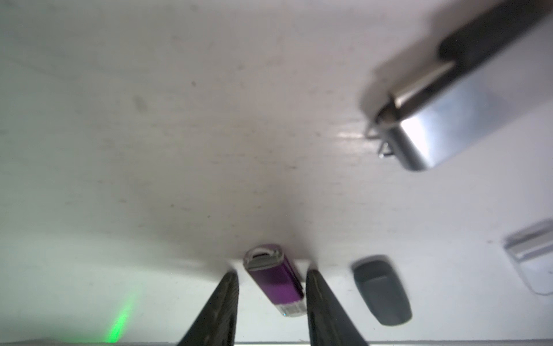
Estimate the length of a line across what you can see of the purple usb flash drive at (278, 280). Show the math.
True size: about 1.7 cm
Endpoints: (262, 290), (294, 272)
Apparent size = sqrt((294 - 262)^2 + (290 - 272)^2) = 37 px
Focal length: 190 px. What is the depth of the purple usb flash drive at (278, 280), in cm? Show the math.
Distance from the camera = focal length * true size / apparent size = 190 * 1.7 / 37 = 8.7 cm
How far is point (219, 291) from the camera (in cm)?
7.8
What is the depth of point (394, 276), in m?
0.087
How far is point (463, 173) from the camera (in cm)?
6.1
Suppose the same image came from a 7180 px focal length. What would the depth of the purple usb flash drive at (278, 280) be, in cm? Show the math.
Distance from the camera = focal length * true size / apparent size = 7180 * 1.7 / 37 = 329.9 cm
